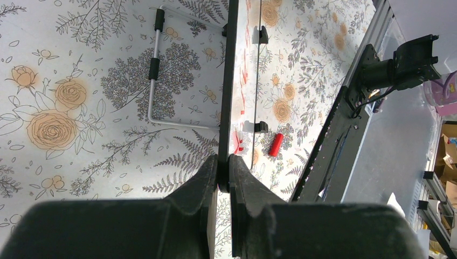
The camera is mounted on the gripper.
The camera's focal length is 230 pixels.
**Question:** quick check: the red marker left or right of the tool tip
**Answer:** right

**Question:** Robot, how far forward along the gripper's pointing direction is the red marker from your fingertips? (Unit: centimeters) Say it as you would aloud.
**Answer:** sixteen centimetres

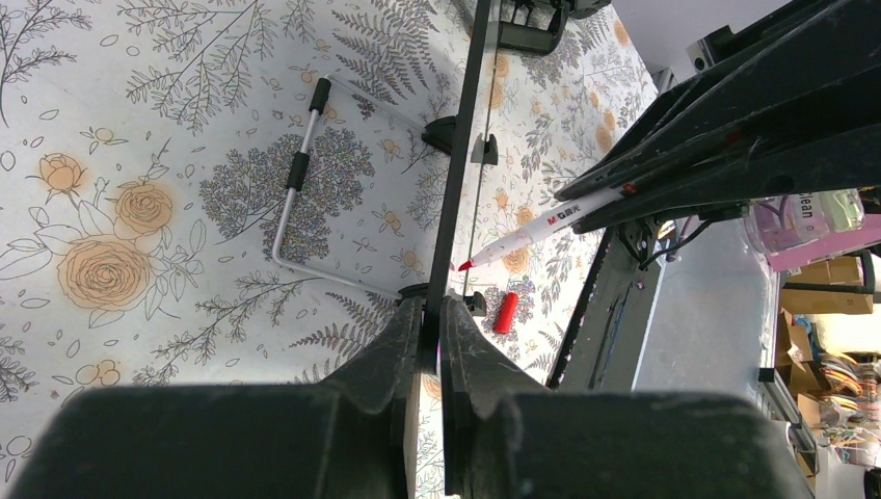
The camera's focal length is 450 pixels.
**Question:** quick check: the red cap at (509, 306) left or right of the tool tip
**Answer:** right

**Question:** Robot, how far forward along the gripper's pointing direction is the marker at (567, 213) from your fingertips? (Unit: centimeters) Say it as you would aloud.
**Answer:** six centimetres

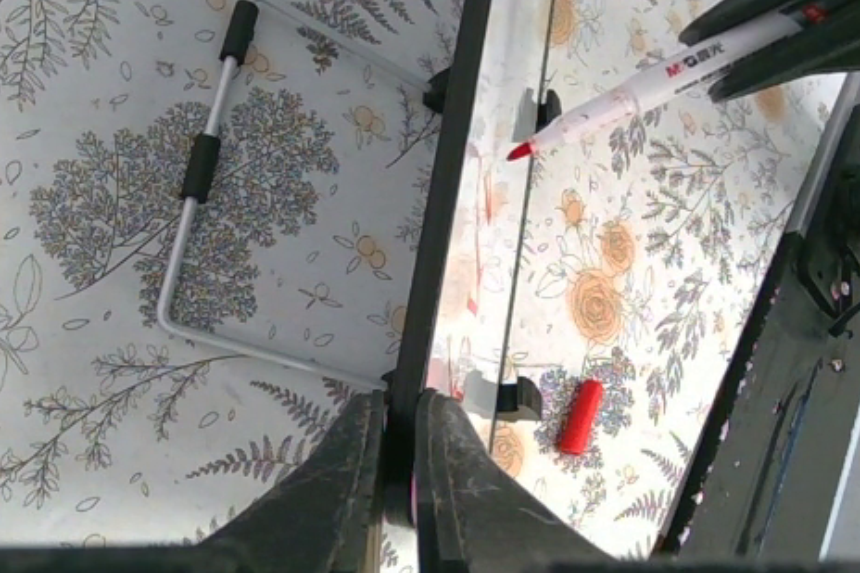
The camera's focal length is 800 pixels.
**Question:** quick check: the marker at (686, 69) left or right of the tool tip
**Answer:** right

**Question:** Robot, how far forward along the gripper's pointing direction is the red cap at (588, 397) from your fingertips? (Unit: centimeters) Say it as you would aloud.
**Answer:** fifteen centimetres

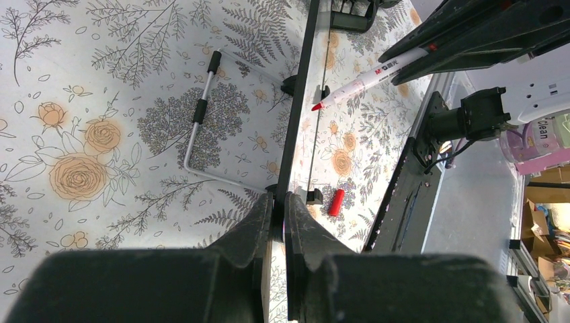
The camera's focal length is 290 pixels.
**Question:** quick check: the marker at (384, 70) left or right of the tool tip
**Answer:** right

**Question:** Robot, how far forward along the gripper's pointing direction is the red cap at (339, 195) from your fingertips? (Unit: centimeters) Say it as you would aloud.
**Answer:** fifteen centimetres

